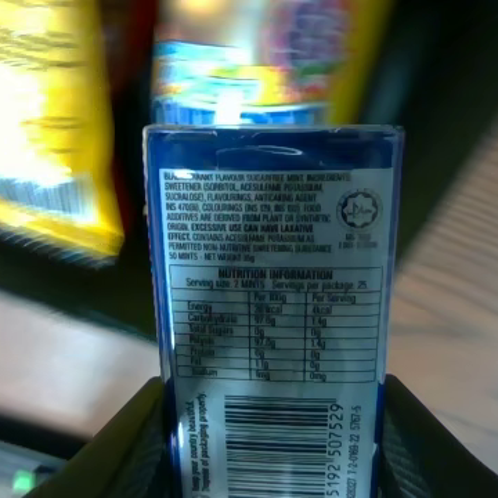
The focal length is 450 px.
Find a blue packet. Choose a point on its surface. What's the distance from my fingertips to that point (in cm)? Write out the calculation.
Where the fingertips would meet: pixel (264, 411), depth: about 9.5 cm
Blue packet: pixel (274, 198), depth: about 6.6 cm
Ahead = object depth - fingertip depth = 6.6 - 9.5 = -2.9 cm
Right of the fingertips: about 0.2 cm
Down from the fingertips: about -4.2 cm
Distance = sqrt(ahead^2 + right^2 + down^2) = sqrt((-2.9)^2 + 0.2^2 + (-4.2)^2) = 5.1 cm
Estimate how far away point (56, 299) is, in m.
0.132
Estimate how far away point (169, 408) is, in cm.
7.8
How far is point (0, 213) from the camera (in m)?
0.128
